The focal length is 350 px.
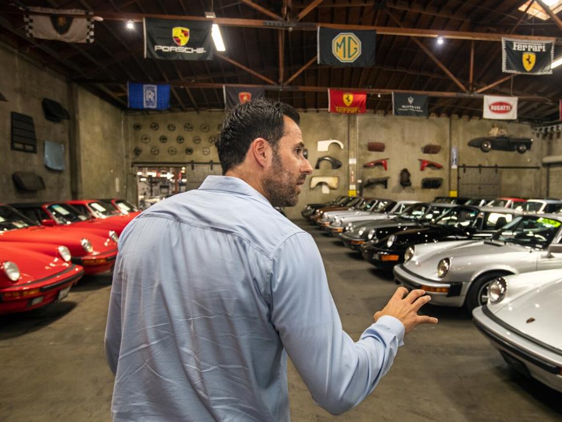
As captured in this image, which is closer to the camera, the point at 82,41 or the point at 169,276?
the point at 169,276

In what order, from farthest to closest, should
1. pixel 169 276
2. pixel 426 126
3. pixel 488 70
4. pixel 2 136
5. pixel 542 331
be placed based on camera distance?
pixel 426 126, pixel 488 70, pixel 2 136, pixel 542 331, pixel 169 276

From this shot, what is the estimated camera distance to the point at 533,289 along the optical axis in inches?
121

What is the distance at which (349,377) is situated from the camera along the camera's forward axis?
805mm

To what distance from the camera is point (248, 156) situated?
994mm

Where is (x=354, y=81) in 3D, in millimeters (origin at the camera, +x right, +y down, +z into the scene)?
(3558, -6268, 17098)

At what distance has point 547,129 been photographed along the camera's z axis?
2056cm

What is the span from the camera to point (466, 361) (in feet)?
11.0

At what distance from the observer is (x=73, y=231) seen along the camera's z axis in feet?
19.5

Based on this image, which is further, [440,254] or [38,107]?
[38,107]

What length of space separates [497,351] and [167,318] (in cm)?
386

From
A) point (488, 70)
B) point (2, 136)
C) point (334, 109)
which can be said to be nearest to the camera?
point (2, 136)

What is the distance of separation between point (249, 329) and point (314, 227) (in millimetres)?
15158

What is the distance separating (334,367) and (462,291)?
165 inches

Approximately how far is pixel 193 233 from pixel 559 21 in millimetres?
12436

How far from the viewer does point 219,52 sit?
42.3ft

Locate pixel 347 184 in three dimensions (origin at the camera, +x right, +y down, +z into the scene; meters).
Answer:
(3.82, -1.52, 20.24)

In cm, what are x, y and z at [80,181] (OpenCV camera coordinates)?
(-764, -113, 1329)

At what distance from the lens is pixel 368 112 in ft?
67.0

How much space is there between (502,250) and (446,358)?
184cm

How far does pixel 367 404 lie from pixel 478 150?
2210 cm

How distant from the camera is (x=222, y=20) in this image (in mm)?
8585

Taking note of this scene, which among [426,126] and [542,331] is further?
[426,126]
